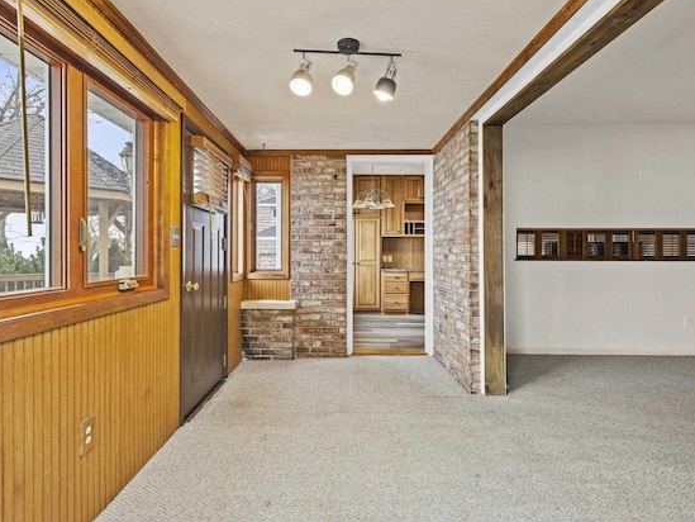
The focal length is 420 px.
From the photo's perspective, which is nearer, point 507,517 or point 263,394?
point 507,517

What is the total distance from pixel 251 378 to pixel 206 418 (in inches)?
38.3

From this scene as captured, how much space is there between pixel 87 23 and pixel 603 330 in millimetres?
5415

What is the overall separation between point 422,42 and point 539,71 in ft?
2.48

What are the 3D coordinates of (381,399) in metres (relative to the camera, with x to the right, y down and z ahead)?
(0.27, 1.11, 3.38)

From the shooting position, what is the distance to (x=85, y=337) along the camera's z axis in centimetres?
179

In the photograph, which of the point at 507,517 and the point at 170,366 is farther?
the point at 170,366

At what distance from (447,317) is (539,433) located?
5.62 feet

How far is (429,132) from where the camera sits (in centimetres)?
421

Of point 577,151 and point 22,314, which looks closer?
point 22,314

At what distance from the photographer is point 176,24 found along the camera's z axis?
213 cm

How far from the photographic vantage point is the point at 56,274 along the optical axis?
1.75 m

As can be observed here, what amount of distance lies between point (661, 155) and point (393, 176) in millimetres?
4159

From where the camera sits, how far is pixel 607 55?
286 centimetres

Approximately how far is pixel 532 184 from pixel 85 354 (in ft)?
15.4

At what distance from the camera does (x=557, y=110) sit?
13.5 feet

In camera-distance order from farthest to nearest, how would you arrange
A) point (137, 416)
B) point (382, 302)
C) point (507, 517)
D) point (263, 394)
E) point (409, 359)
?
point (382, 302), point (409, 359), point (263, 394), point (137, 416), point (507, 517)

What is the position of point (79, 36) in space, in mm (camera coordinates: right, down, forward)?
(-1106, -925, 1700)

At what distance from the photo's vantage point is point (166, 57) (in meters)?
2.51

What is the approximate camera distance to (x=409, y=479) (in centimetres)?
221

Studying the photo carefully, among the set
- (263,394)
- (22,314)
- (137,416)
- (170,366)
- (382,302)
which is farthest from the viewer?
(382,302)

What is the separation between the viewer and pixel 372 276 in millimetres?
7963

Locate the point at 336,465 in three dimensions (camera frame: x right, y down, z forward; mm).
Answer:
(-65, 1135, 2338)
